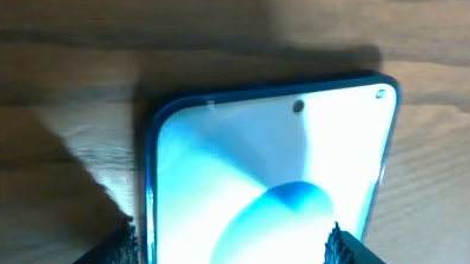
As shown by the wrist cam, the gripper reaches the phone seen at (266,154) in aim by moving up.
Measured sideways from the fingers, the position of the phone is 1.0 centimeters to the right.
